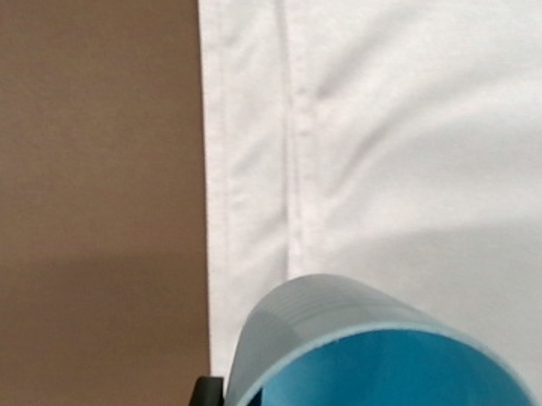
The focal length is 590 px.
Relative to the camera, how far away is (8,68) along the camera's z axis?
0.983 feet

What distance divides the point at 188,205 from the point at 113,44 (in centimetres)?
9.2

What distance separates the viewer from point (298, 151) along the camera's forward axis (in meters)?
0.31

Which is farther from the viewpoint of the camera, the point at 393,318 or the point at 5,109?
the point at 5,109

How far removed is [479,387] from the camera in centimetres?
15.9

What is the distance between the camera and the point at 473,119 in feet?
1.01

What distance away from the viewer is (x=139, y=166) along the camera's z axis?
0.31 m

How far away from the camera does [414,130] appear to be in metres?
0.31

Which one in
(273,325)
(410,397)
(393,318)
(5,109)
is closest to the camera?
(393,318)

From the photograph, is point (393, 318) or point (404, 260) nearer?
point (393, 318)

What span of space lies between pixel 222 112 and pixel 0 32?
0.396 feet

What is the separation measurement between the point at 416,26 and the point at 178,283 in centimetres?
18.4

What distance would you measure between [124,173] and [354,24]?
0.468ft

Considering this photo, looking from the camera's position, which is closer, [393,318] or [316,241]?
[393,318]

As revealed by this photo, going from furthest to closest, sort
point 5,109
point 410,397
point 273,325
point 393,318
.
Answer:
point 5,109, point 410,397, point 273,325, point 393,318

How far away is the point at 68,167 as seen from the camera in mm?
306

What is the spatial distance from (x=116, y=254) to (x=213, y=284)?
5.4 centimetres

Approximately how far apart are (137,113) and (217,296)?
106 mm

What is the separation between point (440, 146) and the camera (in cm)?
31.0

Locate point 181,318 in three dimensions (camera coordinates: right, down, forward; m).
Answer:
(-0.049, 0.063, 0.316)

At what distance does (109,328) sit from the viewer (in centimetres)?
31.5

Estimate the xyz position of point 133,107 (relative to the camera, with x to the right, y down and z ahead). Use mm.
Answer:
(-72, -50, 304)

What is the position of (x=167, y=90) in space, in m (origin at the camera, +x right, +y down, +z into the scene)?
(-0.054, -0.058, 0.304)
